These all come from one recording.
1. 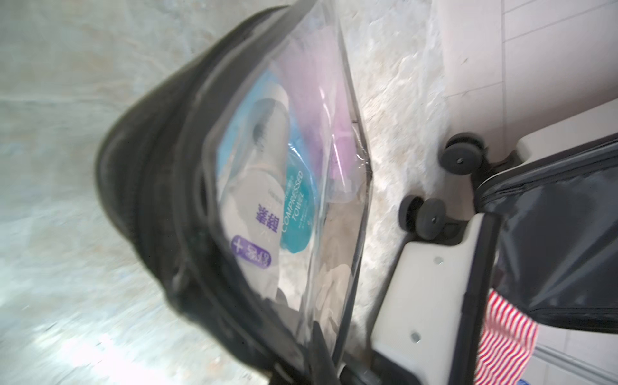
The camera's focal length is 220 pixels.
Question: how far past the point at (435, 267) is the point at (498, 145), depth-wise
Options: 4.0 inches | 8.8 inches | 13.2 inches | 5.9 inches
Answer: 5.9 inches

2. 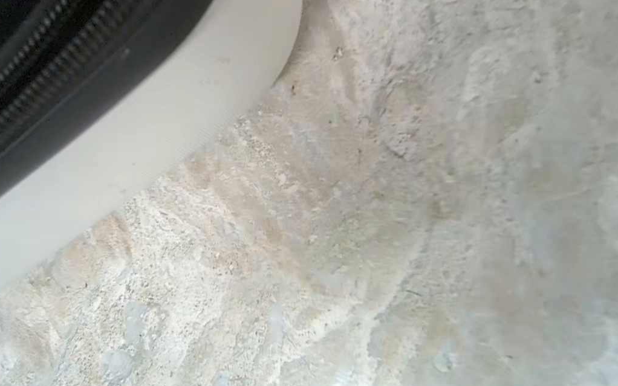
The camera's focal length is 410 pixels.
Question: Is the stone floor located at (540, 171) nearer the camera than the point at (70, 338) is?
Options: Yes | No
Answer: Yes

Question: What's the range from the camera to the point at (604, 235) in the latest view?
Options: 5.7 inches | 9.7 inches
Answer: 5.7 inches

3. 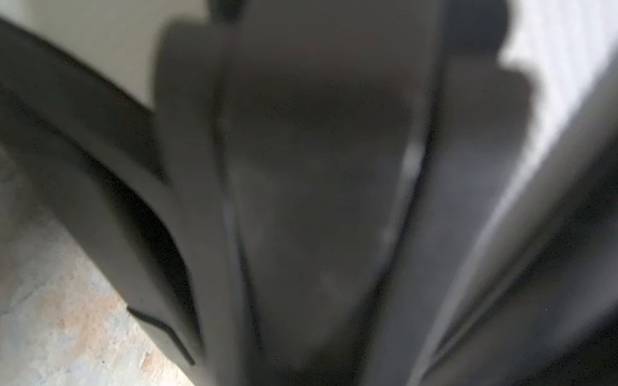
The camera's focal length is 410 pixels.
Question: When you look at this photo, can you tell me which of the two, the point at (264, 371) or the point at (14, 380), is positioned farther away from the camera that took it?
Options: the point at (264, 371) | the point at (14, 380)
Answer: the point at (14, 380)

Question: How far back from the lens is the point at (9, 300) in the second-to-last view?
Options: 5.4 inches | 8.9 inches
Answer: 8.9 inches

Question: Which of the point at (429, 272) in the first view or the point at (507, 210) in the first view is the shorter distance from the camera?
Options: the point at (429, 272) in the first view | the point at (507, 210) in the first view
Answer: the point at (429, 272) in the first view

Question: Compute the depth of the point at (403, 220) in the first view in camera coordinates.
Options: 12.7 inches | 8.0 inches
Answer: 12.7 inches

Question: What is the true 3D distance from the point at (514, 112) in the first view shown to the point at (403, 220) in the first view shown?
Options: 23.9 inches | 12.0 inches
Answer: 12.0 inches

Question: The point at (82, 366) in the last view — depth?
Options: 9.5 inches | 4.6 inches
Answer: 4.6 inches

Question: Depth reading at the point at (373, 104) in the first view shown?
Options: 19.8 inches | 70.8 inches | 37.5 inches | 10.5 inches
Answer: 10.5 inches

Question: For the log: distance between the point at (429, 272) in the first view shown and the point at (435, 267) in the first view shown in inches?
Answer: 0.4 inches

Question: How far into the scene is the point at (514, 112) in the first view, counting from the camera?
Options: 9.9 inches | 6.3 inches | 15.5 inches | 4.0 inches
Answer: 15.5 inches

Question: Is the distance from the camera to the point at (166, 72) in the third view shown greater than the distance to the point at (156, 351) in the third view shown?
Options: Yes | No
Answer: No

